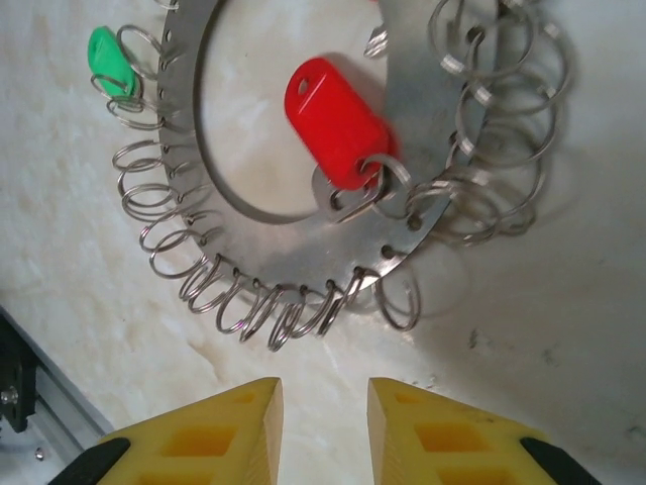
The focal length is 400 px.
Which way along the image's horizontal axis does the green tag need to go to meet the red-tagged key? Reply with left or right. Right
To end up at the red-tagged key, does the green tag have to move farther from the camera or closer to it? Closer
